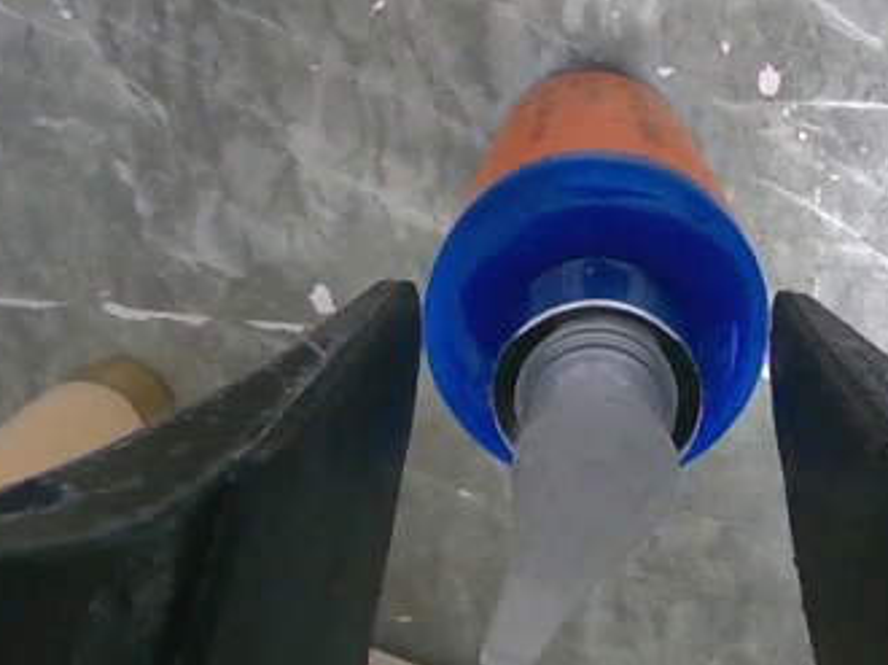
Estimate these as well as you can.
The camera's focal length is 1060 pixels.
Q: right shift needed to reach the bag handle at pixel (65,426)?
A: No
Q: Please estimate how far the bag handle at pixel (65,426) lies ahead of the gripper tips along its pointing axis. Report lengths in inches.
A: The bag handle at pixel (65,426) is 1.6 inches ahead.
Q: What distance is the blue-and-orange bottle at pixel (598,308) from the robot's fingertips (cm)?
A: About 0.9 centimeters straight-line.
